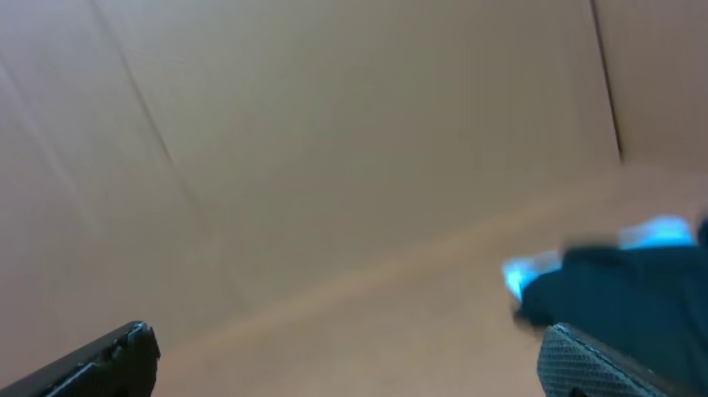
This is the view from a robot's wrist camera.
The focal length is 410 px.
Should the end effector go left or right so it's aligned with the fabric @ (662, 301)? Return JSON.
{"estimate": "right"}
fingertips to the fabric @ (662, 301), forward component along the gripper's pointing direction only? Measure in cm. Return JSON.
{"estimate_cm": 18.5}
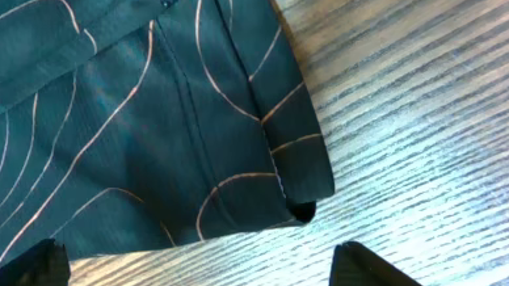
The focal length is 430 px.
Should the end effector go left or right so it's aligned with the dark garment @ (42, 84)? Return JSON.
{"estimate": "left"}
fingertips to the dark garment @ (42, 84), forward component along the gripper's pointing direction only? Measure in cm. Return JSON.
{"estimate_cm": 5.8}
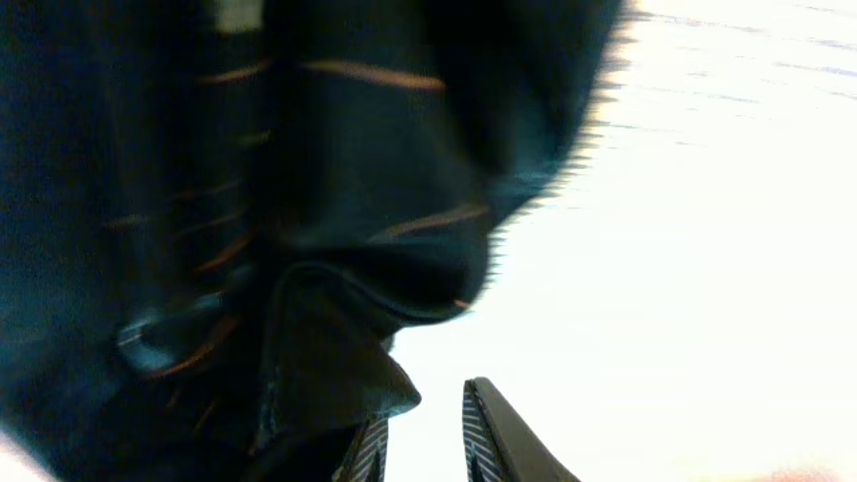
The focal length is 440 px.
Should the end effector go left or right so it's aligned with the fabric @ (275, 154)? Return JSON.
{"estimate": "left"}
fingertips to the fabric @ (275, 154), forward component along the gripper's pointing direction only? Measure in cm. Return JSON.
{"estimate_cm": 2.1}
